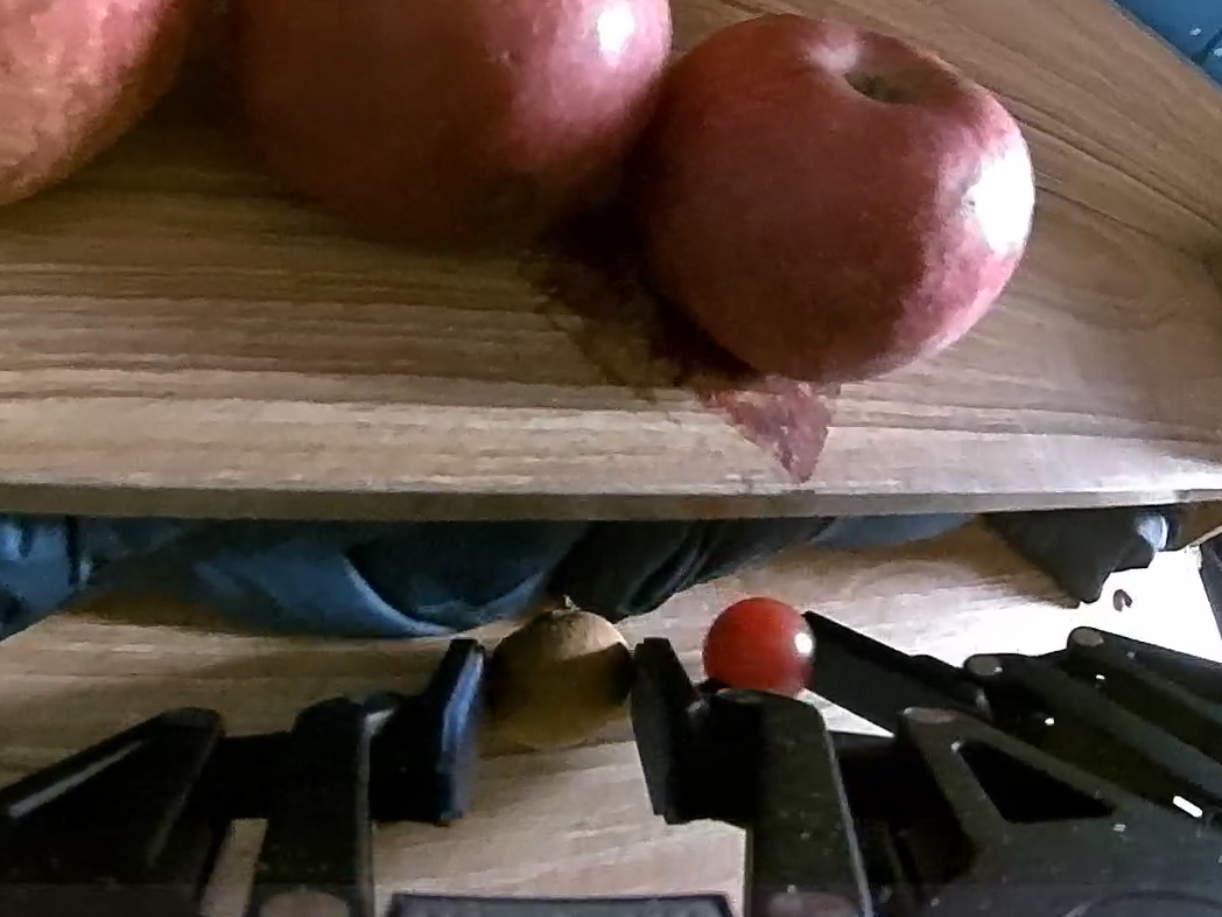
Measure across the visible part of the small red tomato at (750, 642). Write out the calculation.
Physical span ≈ 2.4 cm
Edges: (704, 637), (814, 651)
Apparent span = √((814 - 704)² + (651 - 637)²) = 111 px
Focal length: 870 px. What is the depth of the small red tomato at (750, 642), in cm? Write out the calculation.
Depth = focal length · physical span / apparent span = 870 · 2.4 / 111 = 18.8 cm
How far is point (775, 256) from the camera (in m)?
0.12
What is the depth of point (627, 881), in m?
0.17
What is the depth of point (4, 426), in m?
0.10
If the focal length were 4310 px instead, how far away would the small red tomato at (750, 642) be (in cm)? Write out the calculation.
Depth = focal length · physical span / apparent span = 4310 · 2.4 / 111 = 93.2 cm
